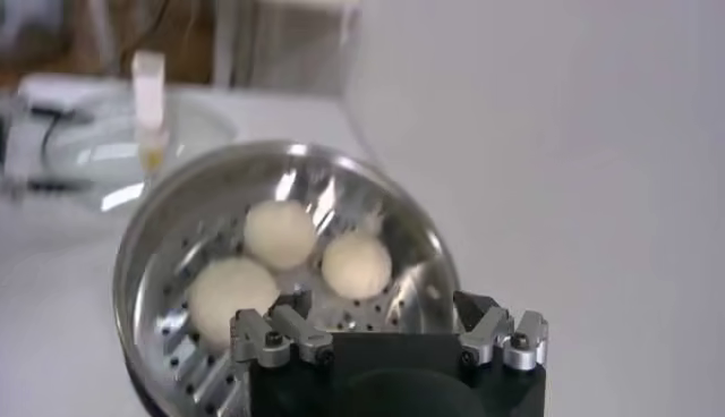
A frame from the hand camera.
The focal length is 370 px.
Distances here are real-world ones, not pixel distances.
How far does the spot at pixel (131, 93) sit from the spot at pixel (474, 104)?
Just about 613 mm.

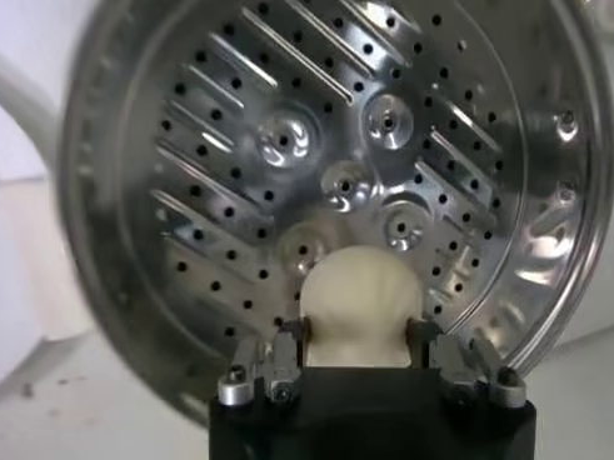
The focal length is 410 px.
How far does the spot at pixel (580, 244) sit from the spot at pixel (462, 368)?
Just about 162 mm.

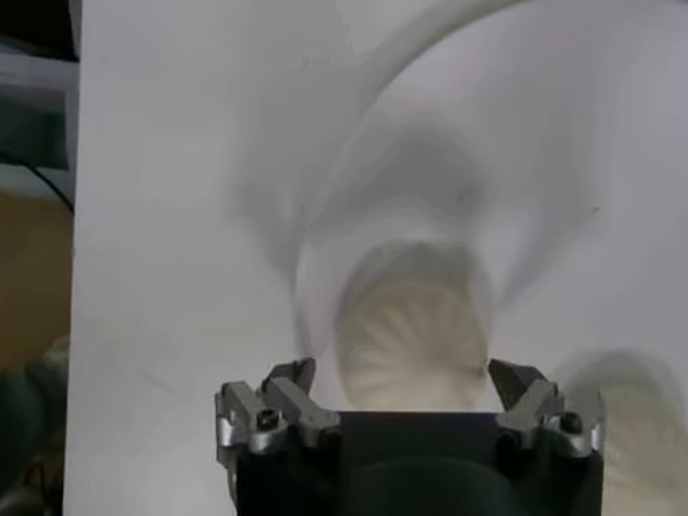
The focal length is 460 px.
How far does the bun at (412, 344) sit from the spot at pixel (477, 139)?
Just about 114 mm.

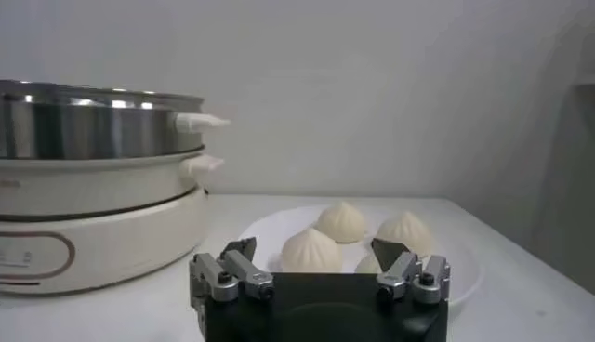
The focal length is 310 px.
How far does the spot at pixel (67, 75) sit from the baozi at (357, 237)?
Just about 713 mm.

